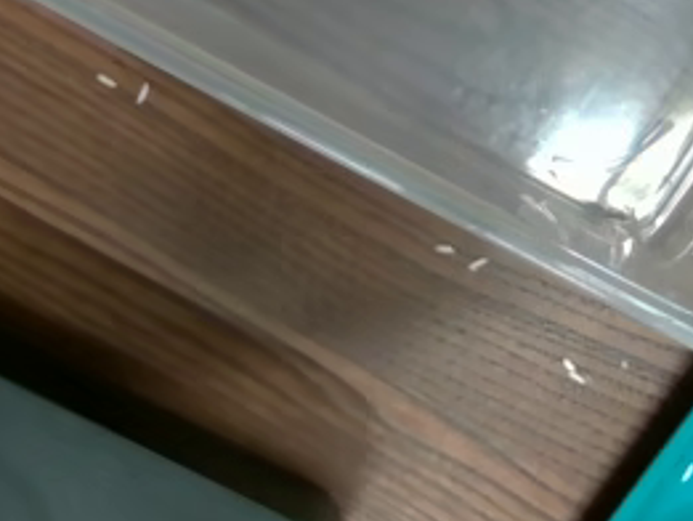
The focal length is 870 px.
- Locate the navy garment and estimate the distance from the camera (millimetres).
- not in view
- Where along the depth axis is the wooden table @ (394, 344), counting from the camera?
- 287 mm
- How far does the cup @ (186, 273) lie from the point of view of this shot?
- not visible
